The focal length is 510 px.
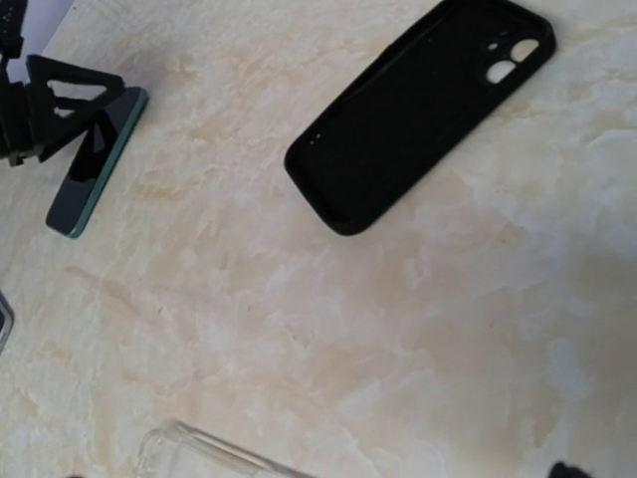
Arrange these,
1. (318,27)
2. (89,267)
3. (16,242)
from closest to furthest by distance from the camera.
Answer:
1. (318,27)
2. (89,267)
3. (16,242)

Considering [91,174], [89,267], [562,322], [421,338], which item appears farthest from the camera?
[91,174]

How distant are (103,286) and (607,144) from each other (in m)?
0.334

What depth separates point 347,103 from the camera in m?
0.286

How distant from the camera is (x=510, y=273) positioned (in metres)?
0.203

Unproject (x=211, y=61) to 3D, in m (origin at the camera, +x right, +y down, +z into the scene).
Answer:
(-0.084, -0.147, 0.401)

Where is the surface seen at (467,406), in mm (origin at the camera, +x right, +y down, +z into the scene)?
(61, 66, 191)

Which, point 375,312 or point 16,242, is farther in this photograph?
point 16,242

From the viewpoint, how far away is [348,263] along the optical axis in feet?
0.819

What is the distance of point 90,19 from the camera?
25.40 inches

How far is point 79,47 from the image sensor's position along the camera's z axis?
61.9 cm

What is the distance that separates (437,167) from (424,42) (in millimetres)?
82

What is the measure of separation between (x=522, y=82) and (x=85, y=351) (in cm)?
32.9

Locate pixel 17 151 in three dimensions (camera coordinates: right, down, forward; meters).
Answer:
(-0.219, -0.065, 0.341)

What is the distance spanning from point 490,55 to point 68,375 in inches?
13.71

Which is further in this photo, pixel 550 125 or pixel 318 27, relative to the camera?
pixel 318 27

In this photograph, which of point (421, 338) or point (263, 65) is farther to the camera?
point (263, 65)

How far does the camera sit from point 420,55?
27.1cm

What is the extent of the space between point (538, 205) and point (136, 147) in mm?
326

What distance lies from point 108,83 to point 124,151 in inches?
2.52

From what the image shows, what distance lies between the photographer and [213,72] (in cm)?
39.2

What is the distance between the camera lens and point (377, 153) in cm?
26.1

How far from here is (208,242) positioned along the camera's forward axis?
312mm
